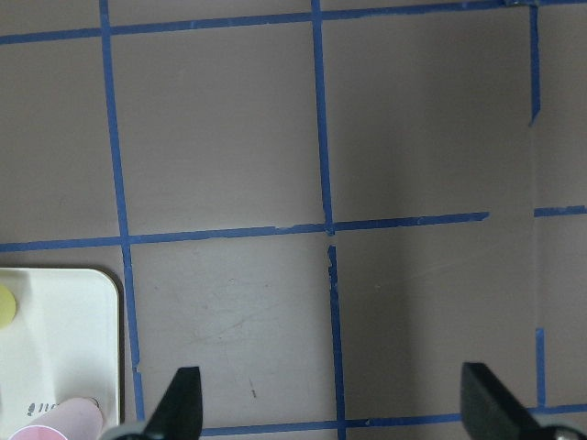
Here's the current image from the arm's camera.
Let me know the depth of the point at (396, 85). [mm]
=> That's 485 millimetres.
how far apart the point at (198, 68) and the point at (396, 85)
[mm]
=> My estimate is 227 millimetres.
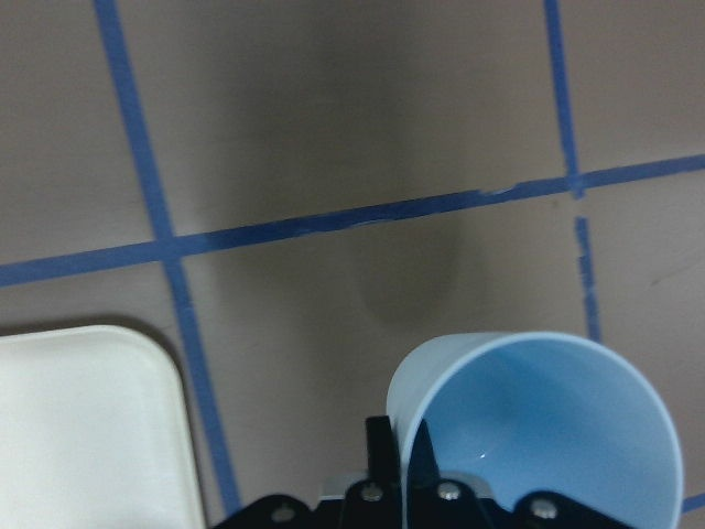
Let me know the depth of the point at (644, 243). [mm]
=> That's 329 millimetres.
how far apart the point at (305, 206) and the point at (644, 243)
[mm]
=> My estimate is 221 millimetres.
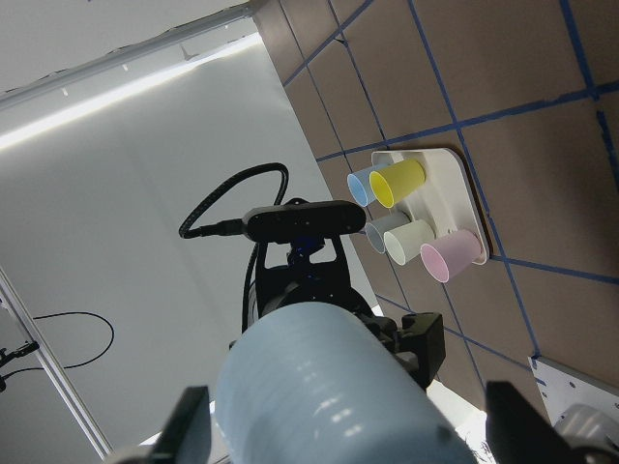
Let me know the depth of the point at (333, 75). [mm]
=> That's 1005 millimetres.
how far apart the point at (275, 23) and the point at (48, 95)
[mm]
=> My estimate is 646 millimetres.
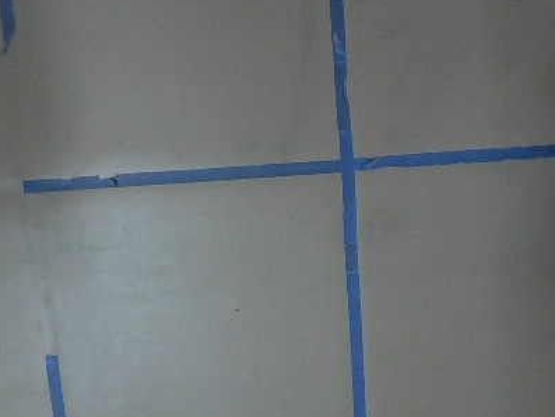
Let me know the depth of the point at (60, 326). [mm]
=> That's 529 millimetres.
how far apart the point at (60, 326) and the point at (221, 198)
[mm]
=> My estimate is 168 millimetres.
